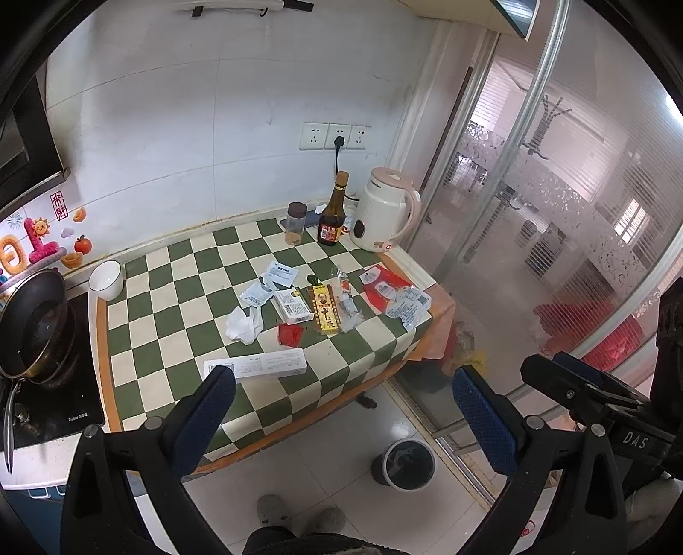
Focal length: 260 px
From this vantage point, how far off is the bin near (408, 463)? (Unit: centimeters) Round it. 99
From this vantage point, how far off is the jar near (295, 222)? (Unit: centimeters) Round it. 74
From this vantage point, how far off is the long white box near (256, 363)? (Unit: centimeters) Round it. 48
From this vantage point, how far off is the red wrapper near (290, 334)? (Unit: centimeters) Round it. 58
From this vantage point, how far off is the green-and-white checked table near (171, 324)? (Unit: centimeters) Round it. 52
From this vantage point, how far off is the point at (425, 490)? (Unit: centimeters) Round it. 100
